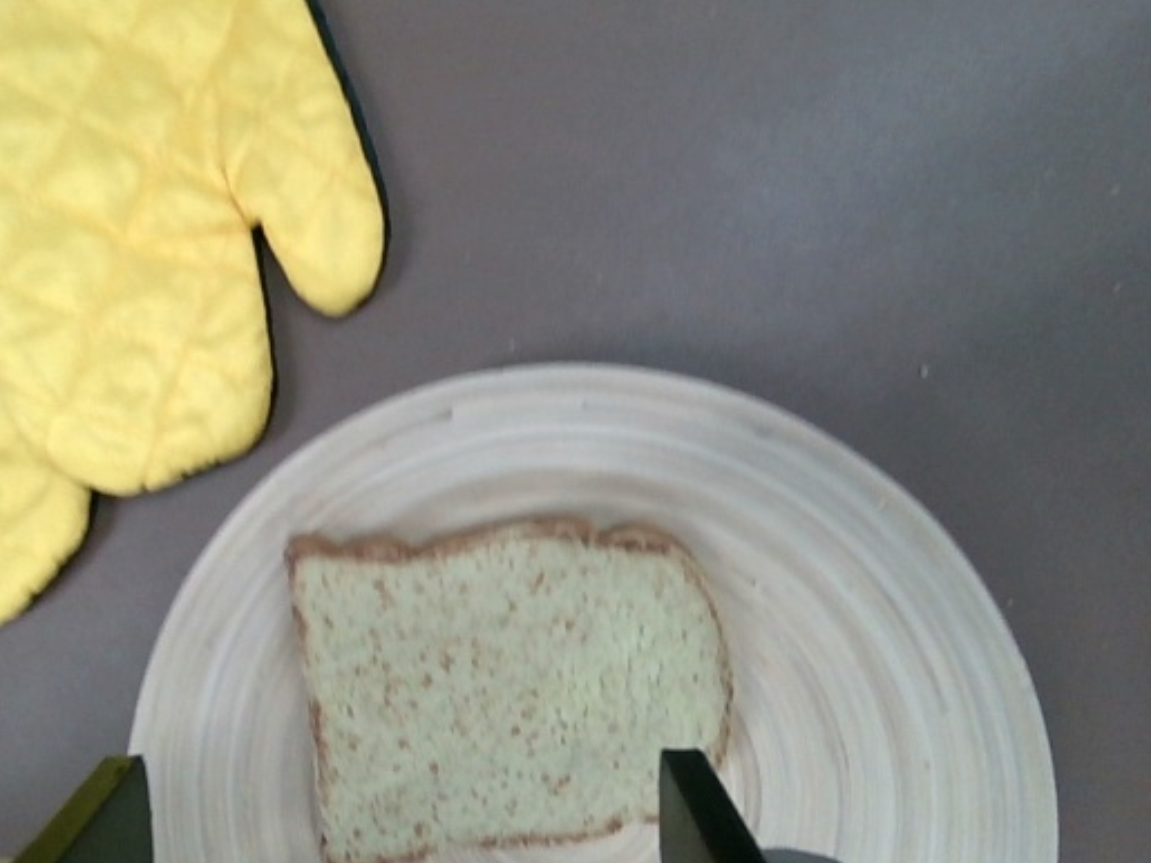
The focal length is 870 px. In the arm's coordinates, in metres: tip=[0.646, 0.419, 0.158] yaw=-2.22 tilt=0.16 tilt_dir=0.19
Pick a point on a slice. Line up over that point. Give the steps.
Slice: at (506, 674)
Spot straight below the gripper: (473, 630)
Error right in the picture ~ 0.011 m
Error up in the picture ~ -0.016 m
Picture right, in the arm's axes = (cos(yaw), sin(yaw)) = (cos(-2.22), sin(-2.22)) = (-0.605, -0.797)
Picture up, in the arm's axes = (-sin(yaw), cos(yaw)) = (0.797, -0.605)
Move = error right * picture right + error up * picture up = 0.011 * (-0.605, -0.797) + (-0.016) * (0.797, -0.605) = (-0.019, 0.001) m
Goal = tip + move = (0.646, 0.419) + (-0.019, 0.001) = (0.627, 0.420) m
Distance to move = sqrt((-0.019)**2 + 0.001**2) = 0.019 m
Lined up already (within 0.02 m)? 0.019 < 0.02, so yes
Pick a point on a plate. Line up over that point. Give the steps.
Plate: at (888, 752)
Spot straight below the gripper: (473, 630)
Error right in the picture ~ 0.138 m
Error up in the picture ~ -0.045 m
Picture right, in the arm's axes = (cos(yaw), sin(yaw)) = (cos(-2.22), sin(-2.22)) = (-0.605, -0.797)
Picture up, in the arm's axes = (-sin(yaw), cos(yaw)) = (0.797, -0.605)
Move = error right * picture right + error up * picture up = 0.138 * (-0.605, -0.797) + (-0.045) * (0.797, -0.605) = (-0.119, -0.083) m
Goal = tip + move = (0.646, 0.419) + (-0.119, -0.083) = (0.527, 0.336) m
Distance to move = sqrt((-0.119)**2 + (-0.083)**2) = 0.145 m
Lined up already (within 0.02 m)? 0.145 >= 0.02, so no
